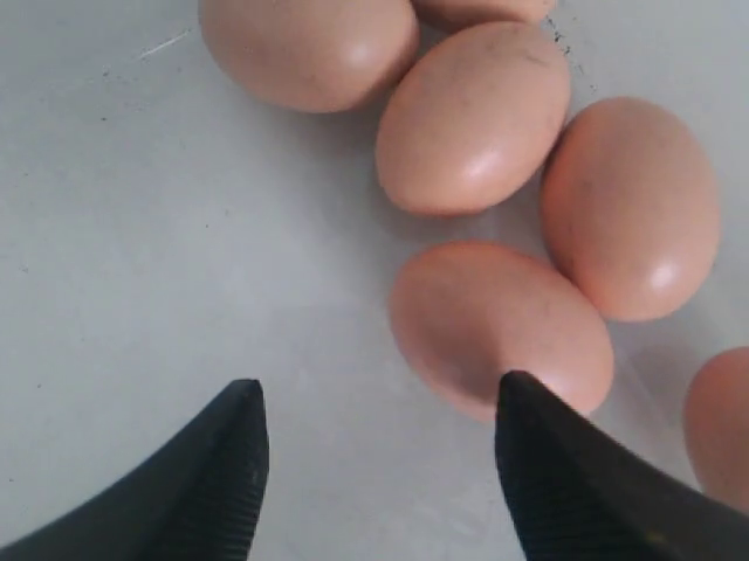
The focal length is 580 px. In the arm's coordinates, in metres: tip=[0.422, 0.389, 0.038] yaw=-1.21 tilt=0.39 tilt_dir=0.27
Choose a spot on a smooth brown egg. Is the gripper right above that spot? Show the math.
Smooth brown egg: at (716, 409)
Going straight down, the gripper lands at: (367, 373)
Error right in the image ≈ 0.085 m
Error up in the image ≈ -0.001 m
Image right, in the arm's axes = (cos(yaw), sin(yaw)) = (cos(-1.21), sin(-1.21)) = (0.353, -0.936)
Image up, in the arm's axes = (-sin(yaw), cos(yaw)) = (0.936, 0.353)
Move = error right × image right + error up × image up = 0.085 × (0.353, -0.936) + (-0.001) × (0.936, 0.353) = (0.029, -0.080) m
Goal = tip + move = (0.422, 0.389) + (0.029, -0.080) = (0.451, 0.309) m
Length of the move = √(0.029² + (-0.080)²) = 0.085 m
Lined up (within 0.02 m)? 0.085 ≥ 0.02, so no
